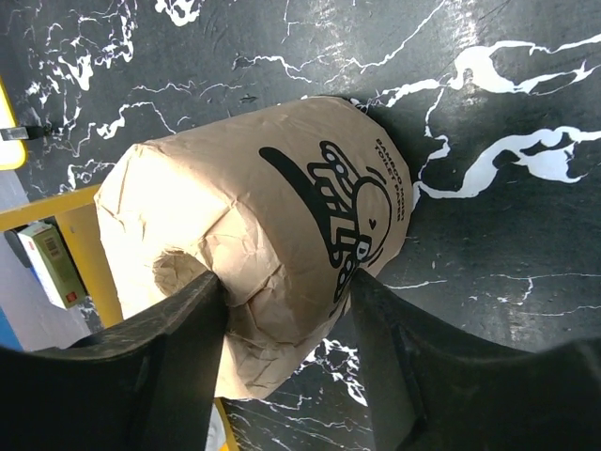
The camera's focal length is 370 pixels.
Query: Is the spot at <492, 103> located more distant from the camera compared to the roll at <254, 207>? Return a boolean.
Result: true
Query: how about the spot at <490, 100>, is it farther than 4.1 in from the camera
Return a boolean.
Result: true
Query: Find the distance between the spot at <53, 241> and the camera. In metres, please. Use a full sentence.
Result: Relative to the camera, the spot at <53, 241> sits at a depth of 0.484 m.
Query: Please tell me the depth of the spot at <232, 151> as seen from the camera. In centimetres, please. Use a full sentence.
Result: The spot at <232, 151> lies at roughly 11.9 cm from the camera.
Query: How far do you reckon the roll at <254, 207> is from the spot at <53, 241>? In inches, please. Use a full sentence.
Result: The actual distance between the roll at <254, 207> and the spot at <53, 241> is close to 19.1 in.
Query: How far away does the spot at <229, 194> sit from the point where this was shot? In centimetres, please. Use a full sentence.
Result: The spot at <229, 194> appears at a camera distance of 10.8 cm.
